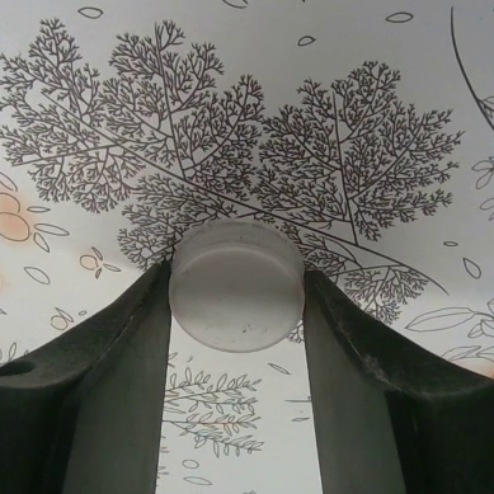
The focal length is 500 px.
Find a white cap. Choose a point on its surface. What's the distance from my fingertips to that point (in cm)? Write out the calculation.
Where the fingertips would meet: pixel (239, 278), depth ≈ 14.9 cm
White cap: pixel (238, 283), depth ≈ 13.6 cm
Forward = object depth − fingertip depth = 13.6 − 14.9 = -1.3 cm
Right of the fingertips ≈ 0.0 cm
Down from the fingertips ≈ 0.0 cm
Straight-line distance = √(forward² + right² + down²) = √((-1.3)² + 0.0² + 0.0²) = 1.3 cm
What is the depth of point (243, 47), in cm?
11.8
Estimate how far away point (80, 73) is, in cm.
12.3
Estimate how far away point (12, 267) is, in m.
0.154
